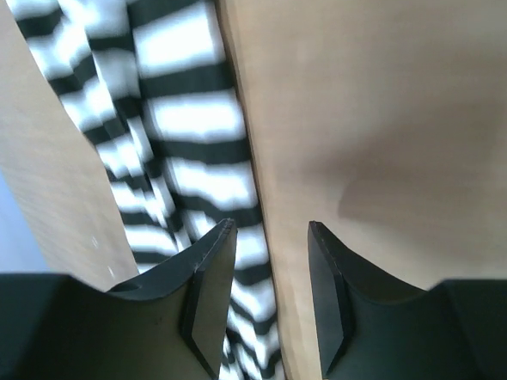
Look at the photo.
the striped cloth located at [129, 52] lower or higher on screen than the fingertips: higher
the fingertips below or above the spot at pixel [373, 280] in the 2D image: above
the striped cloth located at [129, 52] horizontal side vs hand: left
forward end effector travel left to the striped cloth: 3.8 inches
